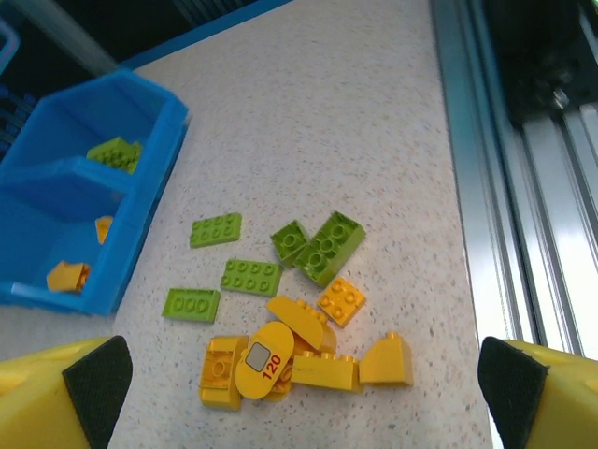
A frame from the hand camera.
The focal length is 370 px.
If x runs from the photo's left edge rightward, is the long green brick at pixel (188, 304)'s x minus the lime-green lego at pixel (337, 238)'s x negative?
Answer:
yes
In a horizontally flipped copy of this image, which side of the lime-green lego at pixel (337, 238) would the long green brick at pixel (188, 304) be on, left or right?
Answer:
right
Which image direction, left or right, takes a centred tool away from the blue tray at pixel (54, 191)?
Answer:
right
